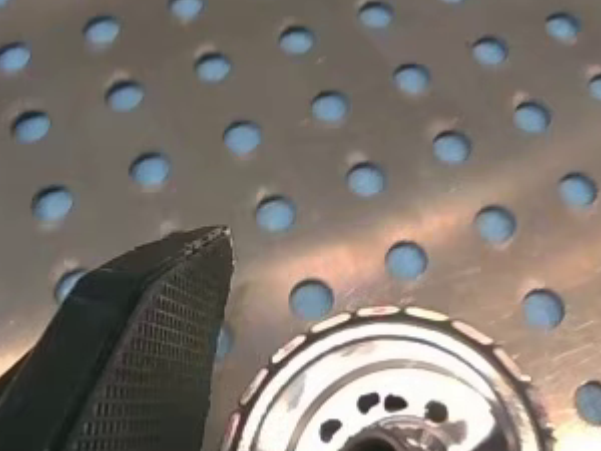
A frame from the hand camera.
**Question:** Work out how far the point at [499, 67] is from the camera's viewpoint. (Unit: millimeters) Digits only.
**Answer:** 147

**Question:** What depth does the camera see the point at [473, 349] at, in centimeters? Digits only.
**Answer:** 12.0

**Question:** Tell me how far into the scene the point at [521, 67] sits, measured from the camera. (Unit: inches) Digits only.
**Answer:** 5.8

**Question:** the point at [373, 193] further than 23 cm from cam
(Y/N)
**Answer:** N

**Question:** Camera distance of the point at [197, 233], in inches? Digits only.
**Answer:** 4.0

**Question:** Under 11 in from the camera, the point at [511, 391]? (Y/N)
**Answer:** Y

